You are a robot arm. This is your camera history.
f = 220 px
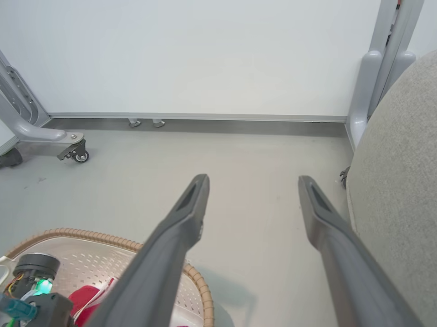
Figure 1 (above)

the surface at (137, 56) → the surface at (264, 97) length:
328 millimeters
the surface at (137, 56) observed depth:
569 millimeters
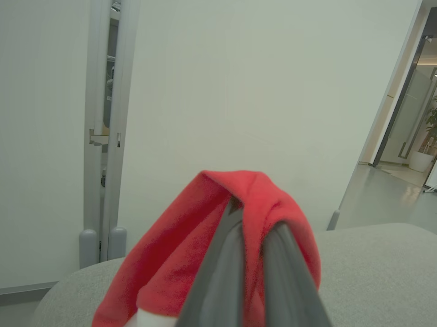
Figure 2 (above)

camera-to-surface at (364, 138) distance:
903 millimeters
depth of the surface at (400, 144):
3425 millimeters
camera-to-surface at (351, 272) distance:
395 millimeters
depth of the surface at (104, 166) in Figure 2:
577 millimeters
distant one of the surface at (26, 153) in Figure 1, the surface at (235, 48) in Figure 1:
the surface at (26, 153) in Figure 1
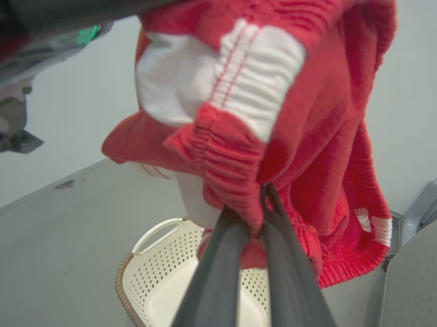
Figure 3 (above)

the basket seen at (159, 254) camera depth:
496 millimeters
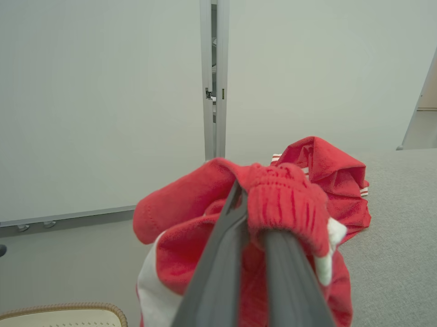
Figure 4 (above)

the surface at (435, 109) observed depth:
2757 millimeters
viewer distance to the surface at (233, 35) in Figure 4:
683 millimeters
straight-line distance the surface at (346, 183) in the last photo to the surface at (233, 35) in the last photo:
589 millimeters
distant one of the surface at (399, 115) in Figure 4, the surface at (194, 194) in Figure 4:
the surface at (399, 115) in Figure 4
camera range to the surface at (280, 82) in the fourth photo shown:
769 millimeters
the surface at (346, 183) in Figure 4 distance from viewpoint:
299 millimeters
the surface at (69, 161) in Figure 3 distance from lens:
702 millimeters
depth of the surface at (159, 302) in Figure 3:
502 millimeters
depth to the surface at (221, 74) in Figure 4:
730 millimeters
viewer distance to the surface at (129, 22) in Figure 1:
517 millimeters
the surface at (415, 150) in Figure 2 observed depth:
3512 millimeters
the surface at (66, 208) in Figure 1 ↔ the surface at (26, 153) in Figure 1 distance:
359 millimeters
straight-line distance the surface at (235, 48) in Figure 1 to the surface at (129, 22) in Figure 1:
246 millimeters
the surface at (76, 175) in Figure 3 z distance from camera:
732 millimeters
